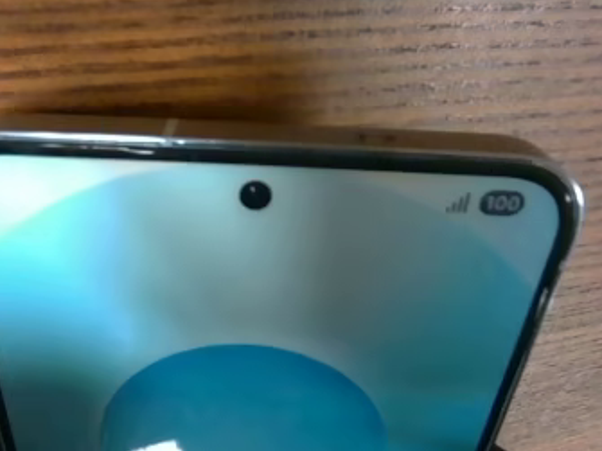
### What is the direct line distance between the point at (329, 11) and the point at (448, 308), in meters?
0.040m.

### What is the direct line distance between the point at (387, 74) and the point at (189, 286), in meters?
0.042m.

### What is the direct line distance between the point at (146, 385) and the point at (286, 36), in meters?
0.047m.

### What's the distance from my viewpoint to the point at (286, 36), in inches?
3.0in.

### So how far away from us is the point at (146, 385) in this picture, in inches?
2.7in.

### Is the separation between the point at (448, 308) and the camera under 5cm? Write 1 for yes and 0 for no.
0

